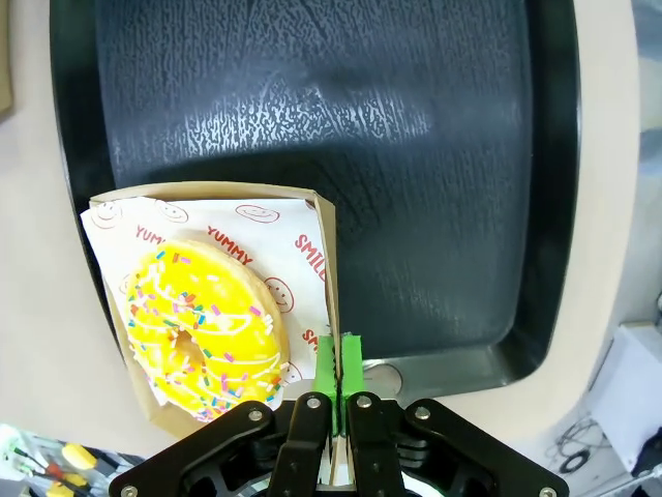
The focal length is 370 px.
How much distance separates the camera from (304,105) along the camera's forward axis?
0.604ft

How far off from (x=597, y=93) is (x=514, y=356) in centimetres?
18.8

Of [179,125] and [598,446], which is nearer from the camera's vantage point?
[179,125]

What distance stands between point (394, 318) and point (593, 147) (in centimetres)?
17.6

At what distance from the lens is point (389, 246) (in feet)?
0.708

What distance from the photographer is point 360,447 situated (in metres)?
0.082

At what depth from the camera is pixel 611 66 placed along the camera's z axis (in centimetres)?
17.4

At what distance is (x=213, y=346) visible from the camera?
15.4cm

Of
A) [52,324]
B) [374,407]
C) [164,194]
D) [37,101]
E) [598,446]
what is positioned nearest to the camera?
[374,407]

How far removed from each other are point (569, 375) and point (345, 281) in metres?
0.222

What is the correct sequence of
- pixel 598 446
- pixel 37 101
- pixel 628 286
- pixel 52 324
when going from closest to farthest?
pixel 37 101, pixel 52 324, pixel 628 286, pixel 598 446

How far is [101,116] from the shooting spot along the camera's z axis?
0.181 m

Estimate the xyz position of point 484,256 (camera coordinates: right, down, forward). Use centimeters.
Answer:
(9.4, -0.1, 21.9)

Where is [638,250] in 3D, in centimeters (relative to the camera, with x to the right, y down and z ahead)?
(118.4, -3.0, 110.5)

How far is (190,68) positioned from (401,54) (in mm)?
112

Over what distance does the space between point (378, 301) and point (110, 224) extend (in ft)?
0.518

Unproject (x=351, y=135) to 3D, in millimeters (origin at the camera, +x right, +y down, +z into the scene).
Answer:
(10, -65, 191)

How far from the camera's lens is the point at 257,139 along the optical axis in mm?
191

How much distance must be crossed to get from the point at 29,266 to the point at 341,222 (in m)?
0.246

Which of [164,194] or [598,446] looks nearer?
[164,194]

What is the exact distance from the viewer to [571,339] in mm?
255

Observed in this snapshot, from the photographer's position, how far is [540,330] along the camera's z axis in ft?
0.722

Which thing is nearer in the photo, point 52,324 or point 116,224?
point 116,224
